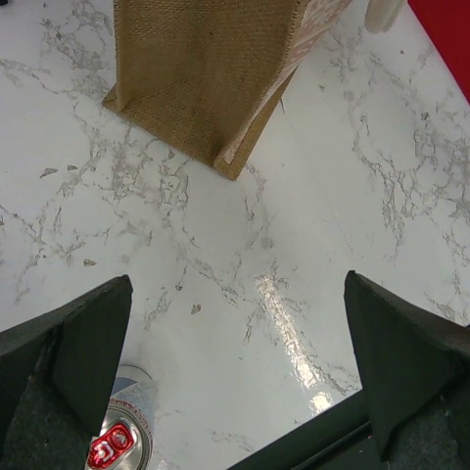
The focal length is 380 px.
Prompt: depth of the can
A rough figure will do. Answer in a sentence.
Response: The estimated depth of the can from the camera is 203 millimetres.

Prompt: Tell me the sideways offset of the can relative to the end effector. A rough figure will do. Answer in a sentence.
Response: Lining my fingers up with the can takes a sideways move of 61 millimetres to the left.

